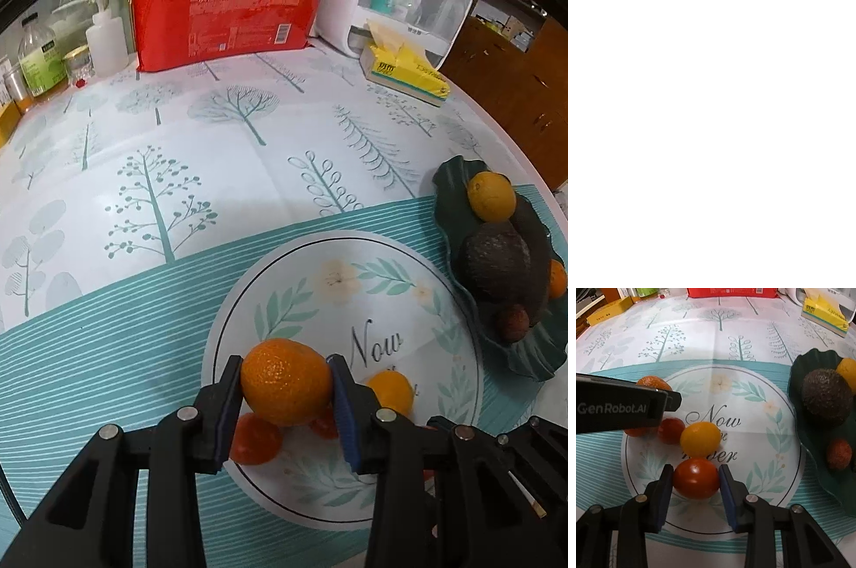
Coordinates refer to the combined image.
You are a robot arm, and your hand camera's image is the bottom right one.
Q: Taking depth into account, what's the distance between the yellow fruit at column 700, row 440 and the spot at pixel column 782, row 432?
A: About 8.8 cm.
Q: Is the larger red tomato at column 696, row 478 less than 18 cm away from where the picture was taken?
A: Yes.
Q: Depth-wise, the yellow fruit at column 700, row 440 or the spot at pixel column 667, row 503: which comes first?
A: The spot at pixel column 667, row 503.
